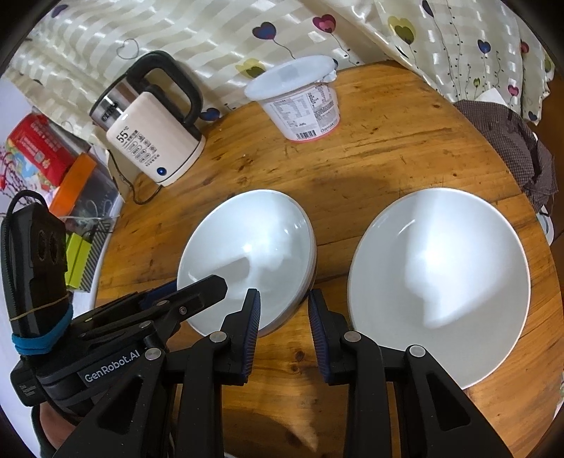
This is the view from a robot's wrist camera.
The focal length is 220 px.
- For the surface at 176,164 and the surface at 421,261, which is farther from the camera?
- The surface at 176,164.
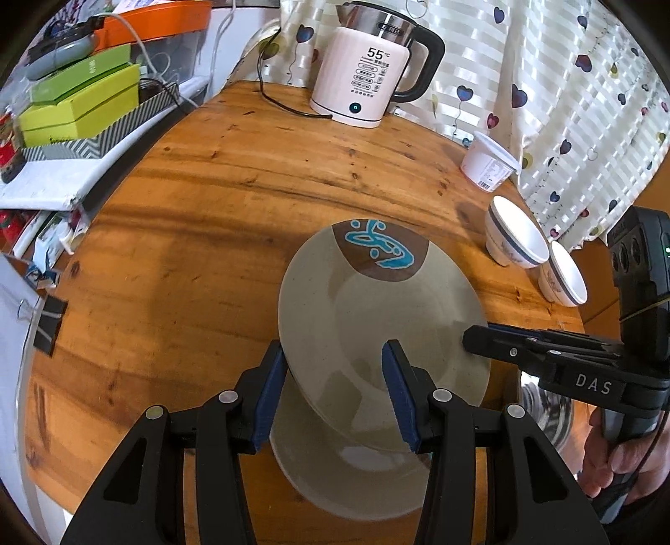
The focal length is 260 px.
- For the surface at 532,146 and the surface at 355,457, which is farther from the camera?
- The surface at 532,146.
